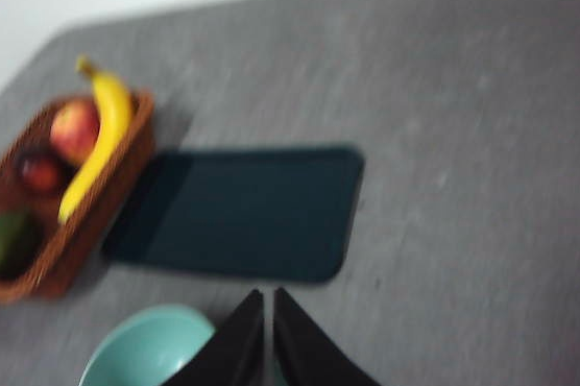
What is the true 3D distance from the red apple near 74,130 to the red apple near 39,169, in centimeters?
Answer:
6.4 cm.
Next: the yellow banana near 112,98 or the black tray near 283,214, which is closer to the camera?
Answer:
The black tray.
